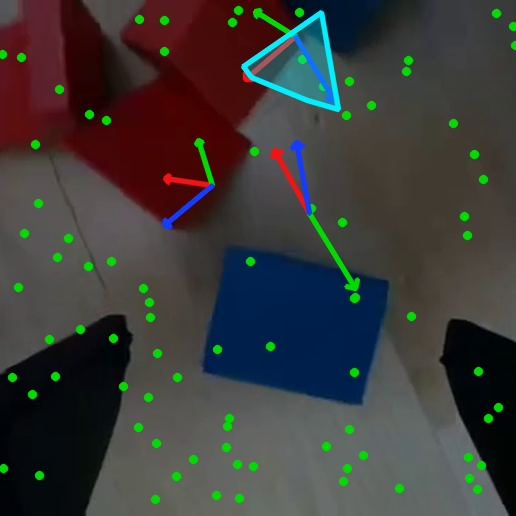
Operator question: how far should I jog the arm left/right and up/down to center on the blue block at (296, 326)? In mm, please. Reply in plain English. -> The alignment correction needed for the blue block at (296, 326) in the end effector's frame is 2 mm right and 4 mm up.
